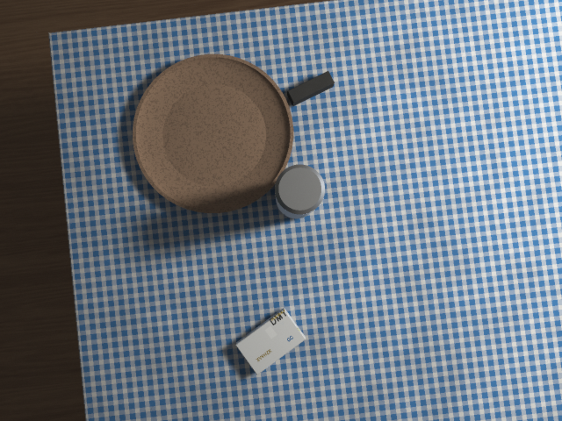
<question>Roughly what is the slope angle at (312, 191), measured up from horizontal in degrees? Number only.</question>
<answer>0</answer>
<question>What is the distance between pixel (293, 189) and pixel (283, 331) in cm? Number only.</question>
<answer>20.5</answer>
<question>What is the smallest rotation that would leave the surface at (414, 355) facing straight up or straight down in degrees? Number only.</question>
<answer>0</answer>
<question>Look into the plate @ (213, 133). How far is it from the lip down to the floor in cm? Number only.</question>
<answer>1.4</answer>
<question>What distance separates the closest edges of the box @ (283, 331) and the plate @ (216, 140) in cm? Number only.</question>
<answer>13.9</answer>
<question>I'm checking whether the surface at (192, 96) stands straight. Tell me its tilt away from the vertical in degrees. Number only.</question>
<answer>90</answer>
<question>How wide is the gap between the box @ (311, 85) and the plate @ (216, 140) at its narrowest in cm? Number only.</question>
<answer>0.6</answer>
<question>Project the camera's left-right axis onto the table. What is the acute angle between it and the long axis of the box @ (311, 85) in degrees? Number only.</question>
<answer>27</answer>
